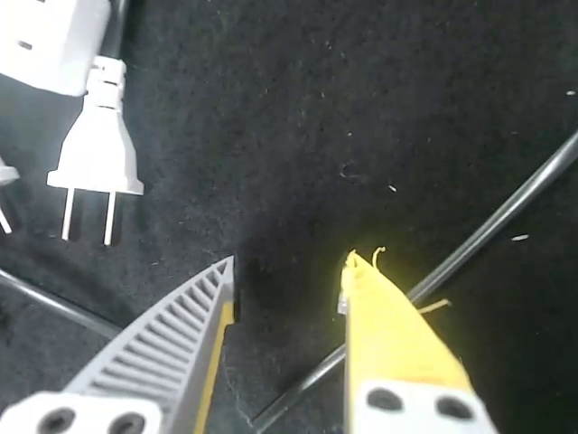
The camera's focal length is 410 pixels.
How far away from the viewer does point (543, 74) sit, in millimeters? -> 113 millimeters.
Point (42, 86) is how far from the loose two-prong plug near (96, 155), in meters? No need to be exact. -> 0.02 meters.
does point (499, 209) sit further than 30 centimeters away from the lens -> No.
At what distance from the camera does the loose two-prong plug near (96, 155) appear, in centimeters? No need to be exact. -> 11 centimeters.
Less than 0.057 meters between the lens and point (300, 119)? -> No.
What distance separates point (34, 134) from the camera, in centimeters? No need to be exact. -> 13 centimeters.
